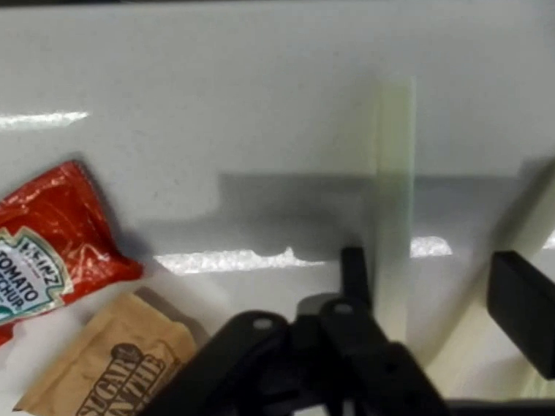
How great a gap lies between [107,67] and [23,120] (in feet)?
0.090

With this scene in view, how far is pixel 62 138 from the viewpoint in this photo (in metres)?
0.154

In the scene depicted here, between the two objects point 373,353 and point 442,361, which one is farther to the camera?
point 442,361

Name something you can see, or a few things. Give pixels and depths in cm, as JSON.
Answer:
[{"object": "brown sugar packet", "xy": [117, 371], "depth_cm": 17.3}, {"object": "red ketchup packet", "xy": [10, 267], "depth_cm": 16.1}]

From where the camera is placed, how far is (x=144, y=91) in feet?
0.491

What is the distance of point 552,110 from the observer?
0.493 ft

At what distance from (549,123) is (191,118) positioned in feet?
0.342

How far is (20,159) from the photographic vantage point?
0.513ft

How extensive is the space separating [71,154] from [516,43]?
0.128m

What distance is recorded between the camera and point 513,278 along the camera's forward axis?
14.3 cm

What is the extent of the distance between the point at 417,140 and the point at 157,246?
0.083 meters

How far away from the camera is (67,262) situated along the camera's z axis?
159 millimetres

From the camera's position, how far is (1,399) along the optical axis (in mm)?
183

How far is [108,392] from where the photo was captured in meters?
0.176

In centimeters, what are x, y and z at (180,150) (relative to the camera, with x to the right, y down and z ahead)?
(-2.7, -1.6, 15.5)

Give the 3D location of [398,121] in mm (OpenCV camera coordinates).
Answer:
(35, -25, 152)

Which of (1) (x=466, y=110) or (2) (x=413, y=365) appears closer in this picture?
(2) (x=413, y=365)
